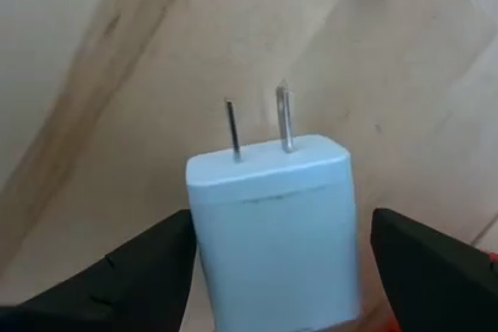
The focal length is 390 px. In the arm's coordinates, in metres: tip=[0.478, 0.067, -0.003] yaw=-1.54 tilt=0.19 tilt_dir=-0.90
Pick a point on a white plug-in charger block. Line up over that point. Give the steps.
White plug-in charger block: pixel (274, 240)
Spot straight below the gripper: (287, 222)
Gap right in the picture ≈ -0.008 m
Gap up in the picture ≈ 0.004 m
Picture right, in the arm's axes = (cos(yaw), sin(yaw)) = (cos(-1.54), sin(-1.54)) = (0.031, -1.000)
Picture up, in the arm's axes = (-sin(yaw), cos(yaw)) = (1.000, 0.031)
Move = gap right × picture right + gap up × picture up = -0.008 × (0.031, -1.000) + 0.004 × (1.000, 0.031) = (0.004, 0.008) m
Target = tip + move = (0.478, 0.067) + (0.004, 0.008) = (0.482, 0.075) m
Distance to move = √(0.004² + 0.008²) = 0.009 m
Lined up before the move (within 0.02 m)? 0.009 < 0.02, so yes
